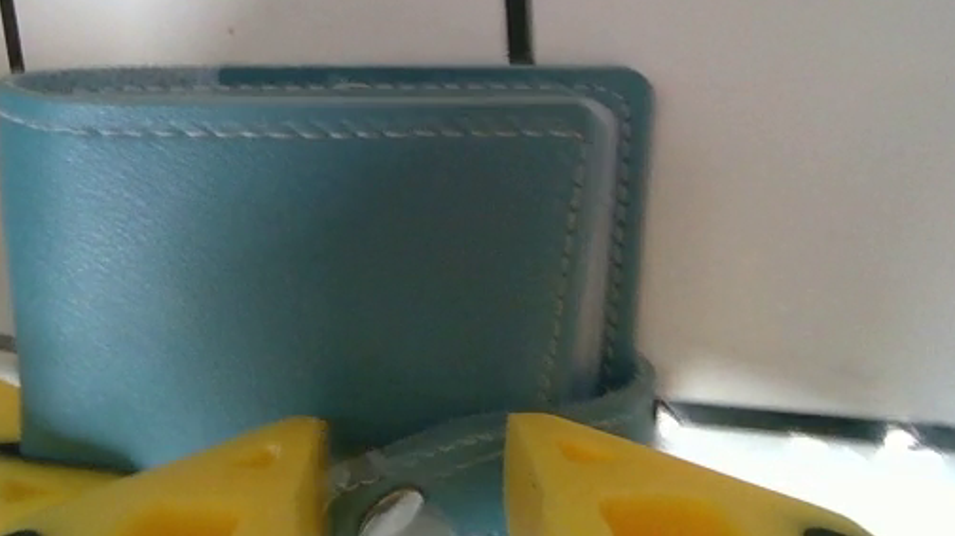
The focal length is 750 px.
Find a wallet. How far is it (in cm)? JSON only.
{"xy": [389, 252], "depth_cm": 9.0}
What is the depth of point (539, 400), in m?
0.10
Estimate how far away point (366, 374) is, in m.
0.09
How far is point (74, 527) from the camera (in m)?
0.07
